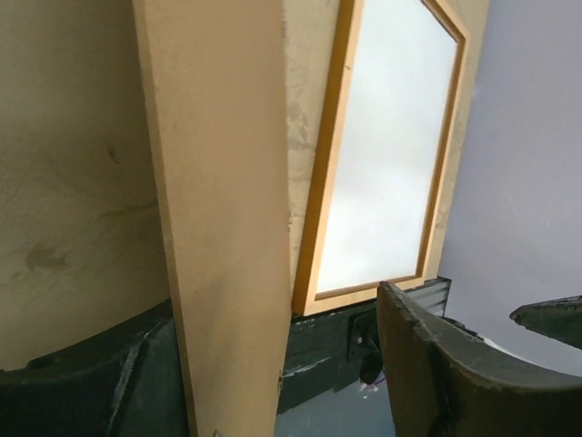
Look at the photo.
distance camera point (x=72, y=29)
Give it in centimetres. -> 23.9 cm
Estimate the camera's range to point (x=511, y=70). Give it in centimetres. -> 76.9 cm
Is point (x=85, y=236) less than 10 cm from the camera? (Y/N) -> N
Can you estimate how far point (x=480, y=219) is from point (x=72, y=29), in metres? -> 0.780 m
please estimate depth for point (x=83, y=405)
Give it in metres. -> 0.063 m
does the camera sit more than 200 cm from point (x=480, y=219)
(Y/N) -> N
